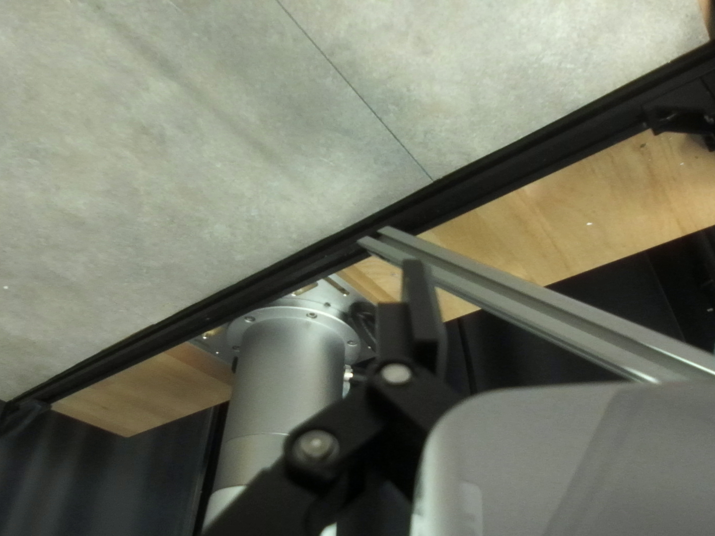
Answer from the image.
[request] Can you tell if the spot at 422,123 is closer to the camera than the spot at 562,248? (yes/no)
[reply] Yes
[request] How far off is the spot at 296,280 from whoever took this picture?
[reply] 39.7cm
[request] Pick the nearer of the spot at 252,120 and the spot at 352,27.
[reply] The spot at 352,27
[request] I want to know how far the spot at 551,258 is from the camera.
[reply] 40.0cm
